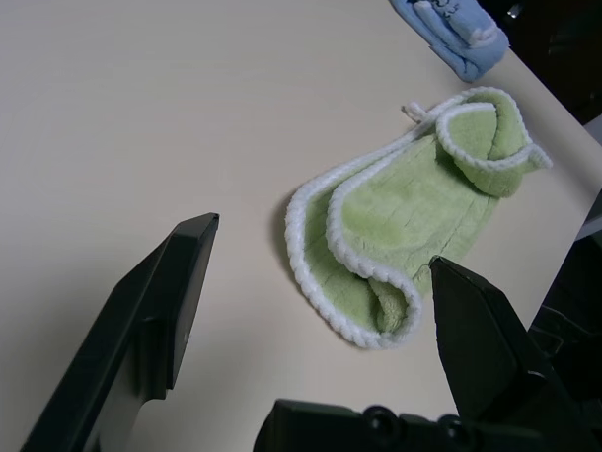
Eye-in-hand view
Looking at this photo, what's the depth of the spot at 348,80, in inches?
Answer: Roughly 14.8 inches from the viewpoint.
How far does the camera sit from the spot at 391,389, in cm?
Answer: Looks like 23.0 centimetres.
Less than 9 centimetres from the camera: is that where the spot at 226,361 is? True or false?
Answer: False
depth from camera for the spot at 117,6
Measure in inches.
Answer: About 11.4 inches.
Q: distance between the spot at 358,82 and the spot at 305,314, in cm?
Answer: Somewhere around 25.2 centimetres.
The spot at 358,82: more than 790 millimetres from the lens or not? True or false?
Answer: False
